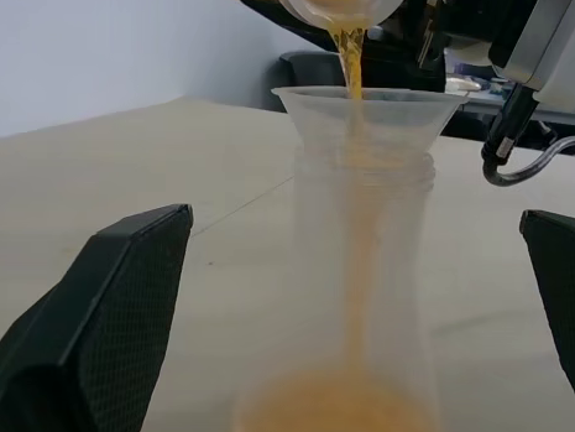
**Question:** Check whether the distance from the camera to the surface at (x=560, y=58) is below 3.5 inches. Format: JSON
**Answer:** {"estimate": false}

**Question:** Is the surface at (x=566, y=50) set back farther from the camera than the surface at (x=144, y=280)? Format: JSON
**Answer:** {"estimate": true}

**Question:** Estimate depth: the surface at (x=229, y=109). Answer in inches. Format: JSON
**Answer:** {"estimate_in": 33.9}

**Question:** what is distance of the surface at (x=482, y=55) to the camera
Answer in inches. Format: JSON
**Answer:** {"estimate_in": 7.2}

